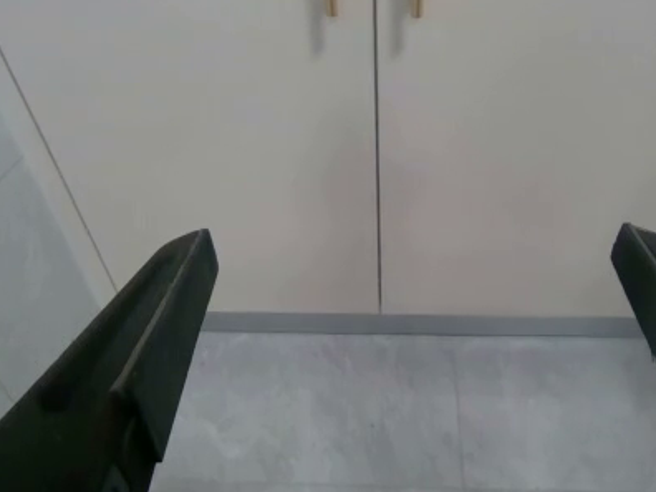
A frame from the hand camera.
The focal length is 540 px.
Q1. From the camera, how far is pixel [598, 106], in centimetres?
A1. Somewhere near 59.6cm.

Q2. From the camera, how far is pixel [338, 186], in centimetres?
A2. Somewhere near 70.5cm.

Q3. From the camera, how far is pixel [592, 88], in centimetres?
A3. Somewhere near 58.2cm.

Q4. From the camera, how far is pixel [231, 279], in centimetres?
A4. Somewhere near 83.9cm.

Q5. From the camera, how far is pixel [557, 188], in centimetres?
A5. Somewhere near 67.6cm.

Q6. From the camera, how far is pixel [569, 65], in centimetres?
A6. Somewhere near 56.8cm.

